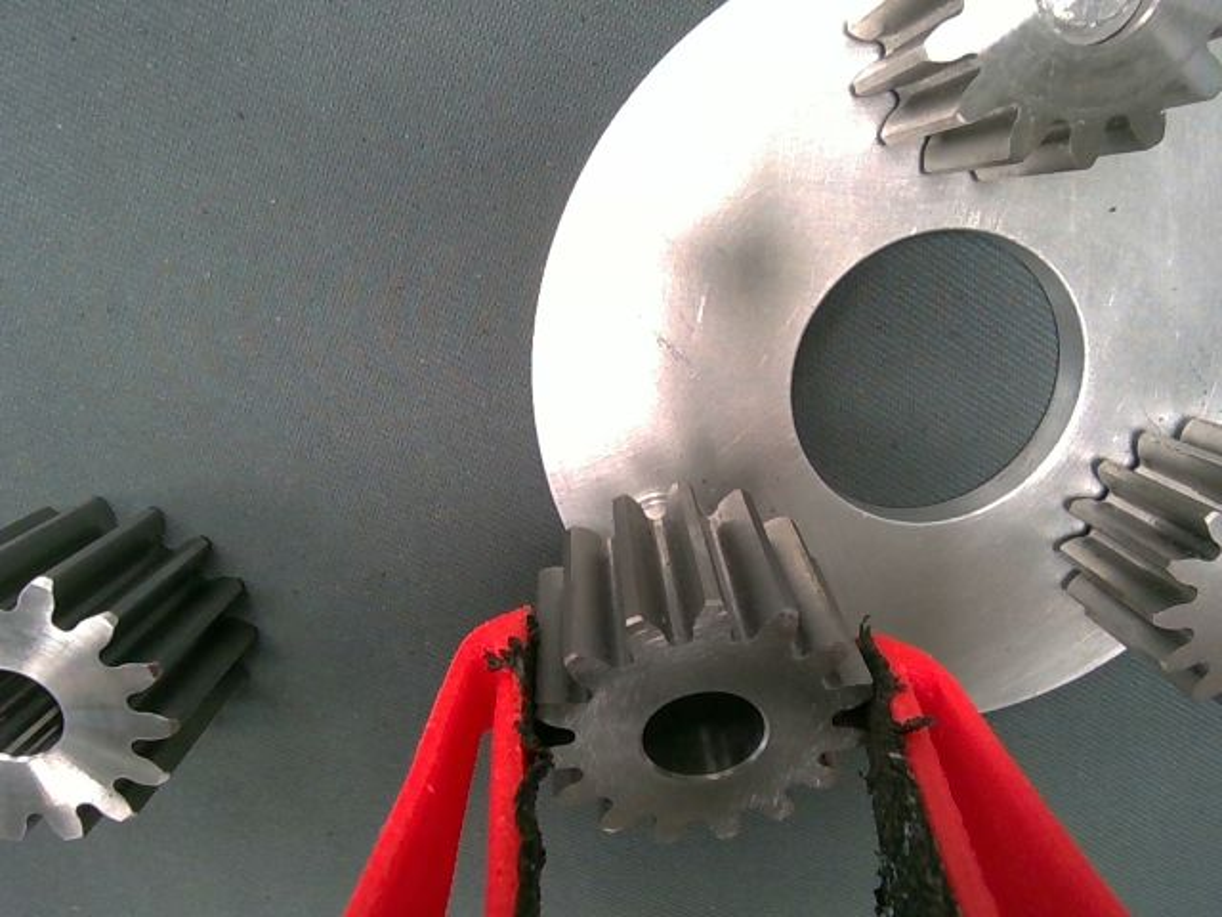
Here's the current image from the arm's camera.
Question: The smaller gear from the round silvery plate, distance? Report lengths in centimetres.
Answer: around 5.9 cm

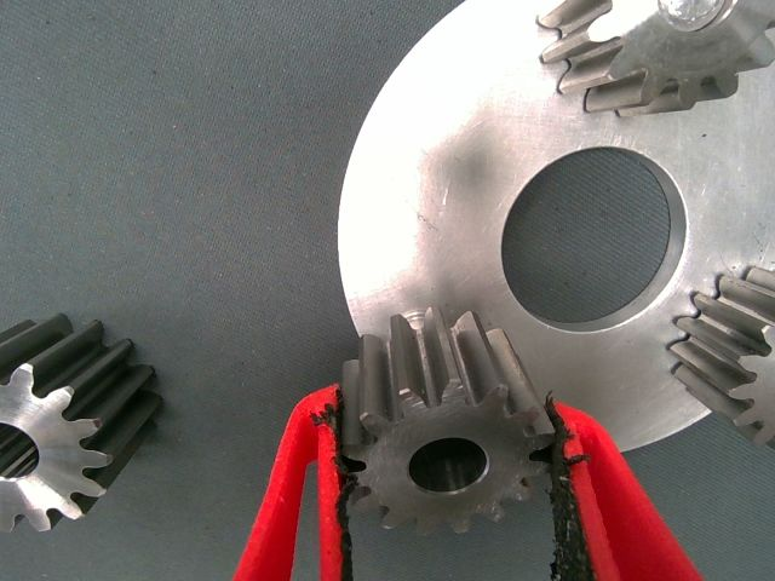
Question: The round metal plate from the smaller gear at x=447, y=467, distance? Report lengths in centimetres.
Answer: around 6.4 cm

